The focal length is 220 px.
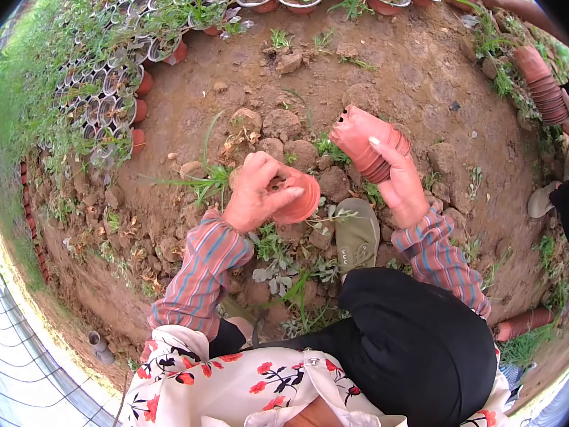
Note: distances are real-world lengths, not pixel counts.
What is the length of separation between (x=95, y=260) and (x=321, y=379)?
109.4 cm

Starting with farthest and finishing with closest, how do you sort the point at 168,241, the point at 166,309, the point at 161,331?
the point at 168,241, the point at 166,309, the point at 161,331

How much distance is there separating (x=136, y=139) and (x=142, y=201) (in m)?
0.207

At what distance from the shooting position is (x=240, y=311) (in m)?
0.535

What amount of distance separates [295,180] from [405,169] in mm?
160

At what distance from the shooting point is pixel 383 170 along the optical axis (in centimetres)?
30.2

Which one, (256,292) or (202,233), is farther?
(256,292)

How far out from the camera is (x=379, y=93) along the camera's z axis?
40.6 cm

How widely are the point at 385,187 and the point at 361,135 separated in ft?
0.274

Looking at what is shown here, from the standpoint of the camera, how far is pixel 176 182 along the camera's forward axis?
0.543 m

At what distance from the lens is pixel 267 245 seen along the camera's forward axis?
495 mm

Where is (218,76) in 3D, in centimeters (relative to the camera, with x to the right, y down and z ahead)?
(-15.2, -33.0, 44.1)

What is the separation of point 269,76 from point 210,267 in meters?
0.418

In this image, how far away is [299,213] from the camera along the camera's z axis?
37.0cm

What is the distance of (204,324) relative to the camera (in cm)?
29.9

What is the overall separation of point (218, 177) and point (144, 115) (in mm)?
332

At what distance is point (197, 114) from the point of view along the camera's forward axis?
483 millimetres

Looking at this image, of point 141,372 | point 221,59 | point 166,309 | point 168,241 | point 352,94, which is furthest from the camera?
point 168,241

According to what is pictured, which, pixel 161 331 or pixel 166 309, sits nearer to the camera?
pixel 161 331

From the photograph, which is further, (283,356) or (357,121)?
(357,121)

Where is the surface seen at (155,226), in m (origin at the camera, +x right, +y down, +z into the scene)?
(-0.368, 0.032, 0.555)

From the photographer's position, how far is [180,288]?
296 millimetres

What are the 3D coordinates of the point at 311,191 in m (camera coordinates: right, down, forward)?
(0.045, -0.036, 0.364)
